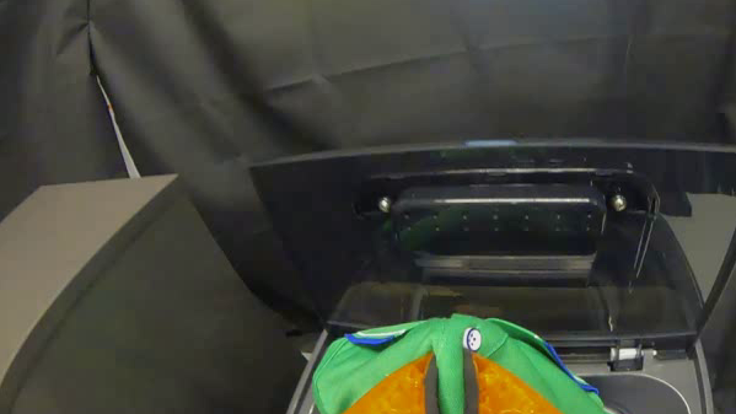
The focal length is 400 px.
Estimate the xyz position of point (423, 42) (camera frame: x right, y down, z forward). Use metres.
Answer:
(0.096, -0.375, 0.735)

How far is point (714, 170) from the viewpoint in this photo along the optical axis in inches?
6.77

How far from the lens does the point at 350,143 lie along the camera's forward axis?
35.65 inches

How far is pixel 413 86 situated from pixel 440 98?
64 mm

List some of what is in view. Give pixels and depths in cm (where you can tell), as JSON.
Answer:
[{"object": "green garment", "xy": [450, 355]}, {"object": "lid", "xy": [511, 231], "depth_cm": 23.6}]

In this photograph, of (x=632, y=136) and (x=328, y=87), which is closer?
(x=632, y=136)

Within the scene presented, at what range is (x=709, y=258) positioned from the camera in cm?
21.4

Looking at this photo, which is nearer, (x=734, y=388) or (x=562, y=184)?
(x=562, y=184)

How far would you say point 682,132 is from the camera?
0.656 meters

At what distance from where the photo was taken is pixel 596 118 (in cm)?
70.1

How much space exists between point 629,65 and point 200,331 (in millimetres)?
847

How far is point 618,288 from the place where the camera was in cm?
26.1

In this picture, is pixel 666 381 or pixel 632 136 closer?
pixel 666 381

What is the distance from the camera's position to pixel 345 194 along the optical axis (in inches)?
10.85

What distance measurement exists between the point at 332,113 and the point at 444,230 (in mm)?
687

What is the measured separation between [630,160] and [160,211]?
0.356 metres

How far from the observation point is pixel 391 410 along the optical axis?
0.329 feet

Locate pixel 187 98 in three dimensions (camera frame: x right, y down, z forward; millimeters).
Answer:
(-476, -303, 926)
